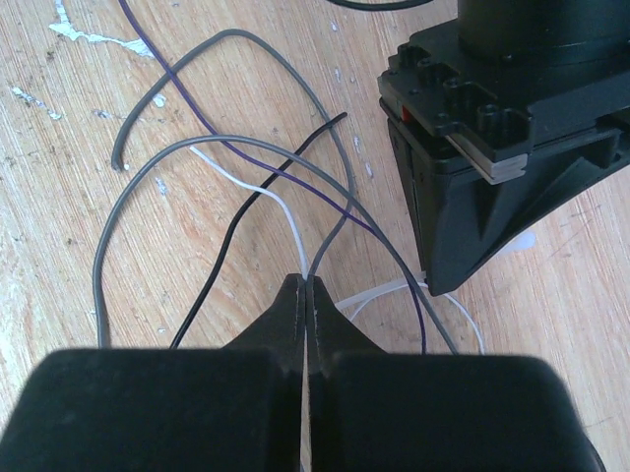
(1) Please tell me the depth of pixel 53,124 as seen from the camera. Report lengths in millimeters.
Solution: 158 mm.
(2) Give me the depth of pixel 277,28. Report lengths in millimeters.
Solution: 196 mm.
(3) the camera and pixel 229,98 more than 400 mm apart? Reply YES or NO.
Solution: NO.
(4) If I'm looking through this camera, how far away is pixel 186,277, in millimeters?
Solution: 175 mm.
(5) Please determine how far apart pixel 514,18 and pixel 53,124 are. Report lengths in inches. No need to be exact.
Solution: 7 in.
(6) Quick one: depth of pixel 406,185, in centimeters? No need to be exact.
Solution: 16 cm.
